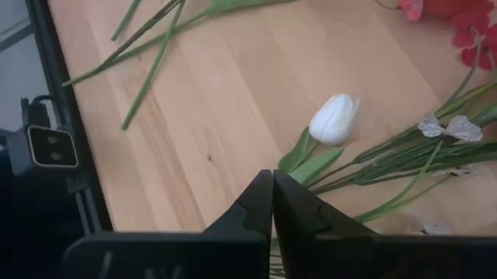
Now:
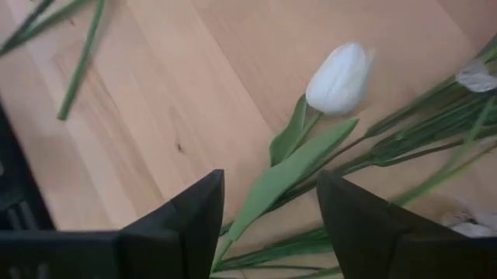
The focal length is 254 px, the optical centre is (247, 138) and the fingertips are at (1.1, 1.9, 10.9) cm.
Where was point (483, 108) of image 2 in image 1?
[434, 149]
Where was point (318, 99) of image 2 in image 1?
[316, 132]
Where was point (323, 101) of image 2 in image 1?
[319, 134]
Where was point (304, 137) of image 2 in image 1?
[305, 158]
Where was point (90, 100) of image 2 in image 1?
[147, 117]
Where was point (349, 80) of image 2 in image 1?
[338, 121]
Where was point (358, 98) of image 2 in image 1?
[347, 134]
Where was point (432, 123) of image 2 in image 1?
[398, 157]
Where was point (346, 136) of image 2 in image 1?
[334, 161]
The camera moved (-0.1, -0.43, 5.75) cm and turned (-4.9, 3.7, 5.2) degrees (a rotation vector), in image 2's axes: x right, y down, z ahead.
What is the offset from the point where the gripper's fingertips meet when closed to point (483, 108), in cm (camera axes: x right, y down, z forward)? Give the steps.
Match in image 1: (434, 149)
Lens distortion: small
With the camera's turn undone = (434, 149) rotated by (4.9, -3.7, -5.2) degrees = (410, 112)
Parallax in x = 410 - 483 = -73 px
Pixels from centre = 410 - 247 = 163 px
Depth = (focal length × move right - pixels from centre × move ahead) / parallax = (254 × (-0.1) - 163 × 5.75) / (-73) = (-25.4 - 937.25) / (-73) = -962.65 / (-73) = 13.2 cm
Right of the camera = (x - centre x) × depth / focal length = (483 - 247) × 13.2 / 254 = 12.3 cm
Down from the camera = (y - centre y) × depth / focal length = (108 - 138) × 13.2 / 254 = -1.6 cm
From the fingertips = (right, down, depth) - fingertips = (12.3, -1.6, 13.2) - (1.1, 1.9, 10.9) = (11.2, -3.5, 2.3) cm
Would the fingertips close on that exact spot? no
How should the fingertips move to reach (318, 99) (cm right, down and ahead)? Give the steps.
Match in image 1: (316, 132)
Lens distortion: small
With the camera's turn undone = (316, 132) rotated by (4.9, -3.7, -5.2) degrees = (297, 105)
Parallax in x = 297 - 318 = -21 px
Pixels from centre = 297 - 247 = 50 px
Depth = (focal length × move right - pixels from centre × move ahead) / parallax = (254 × (-0.1) - 50 × 5.75) / (-21) = (-25.4 - 287.5) / (-21) = -312.9 / (-21) = 14.9 cm
Right of the camera = (x - centre x) × depth / focal length = (318 - 247) × 14.9 / 254 = 4.2 cm
Down from the camera = (y - centre y) × depth / focal length = (99 - 138) × 14.9 / 254 = -2.3 cm
From the fingertips = (right, down, depth) - fingertips = (4.2, -2.3, 14.9) - (1.1, 1.9, 10.9) = (3.1, -4.2, 4.0) cm
Would the fingertips close on that exact spot? no
